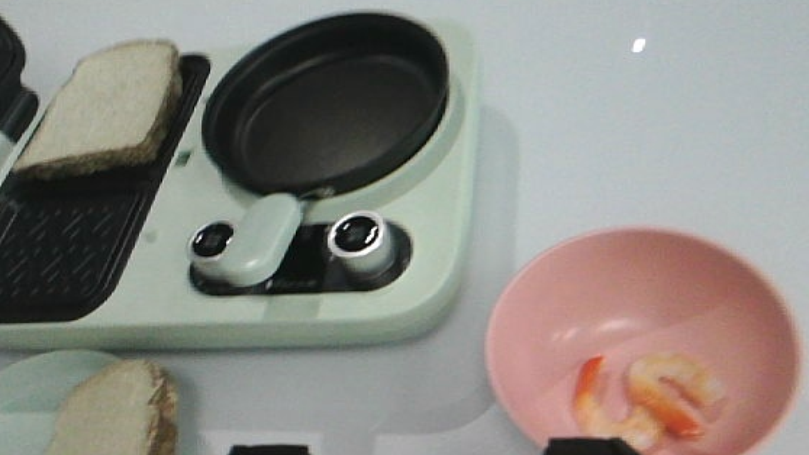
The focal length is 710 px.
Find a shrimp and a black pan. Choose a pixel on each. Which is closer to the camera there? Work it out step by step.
Shrimp: pixel (667, 381), depth ≈ 34.9 cm
Black pan: pixel (332, 103), depth ≈ 47.4 cm
Depths: 34.9 < 47.4
Closer: shrimp
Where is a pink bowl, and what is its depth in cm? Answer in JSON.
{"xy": [622, 294], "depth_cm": 36.8}
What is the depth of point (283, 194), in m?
0.384
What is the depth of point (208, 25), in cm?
68.4
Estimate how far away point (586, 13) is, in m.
0.554
